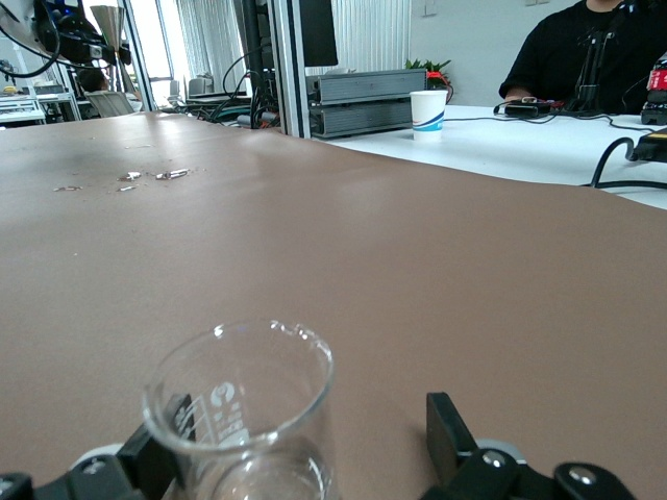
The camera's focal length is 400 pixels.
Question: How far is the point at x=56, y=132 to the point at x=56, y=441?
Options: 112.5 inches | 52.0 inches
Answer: 52.0 inches

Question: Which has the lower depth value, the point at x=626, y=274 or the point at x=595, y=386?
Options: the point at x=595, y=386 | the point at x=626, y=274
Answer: the point at x=595, y=386

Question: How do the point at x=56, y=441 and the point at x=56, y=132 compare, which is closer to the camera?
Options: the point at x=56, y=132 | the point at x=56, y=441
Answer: the point at x=56, y=441

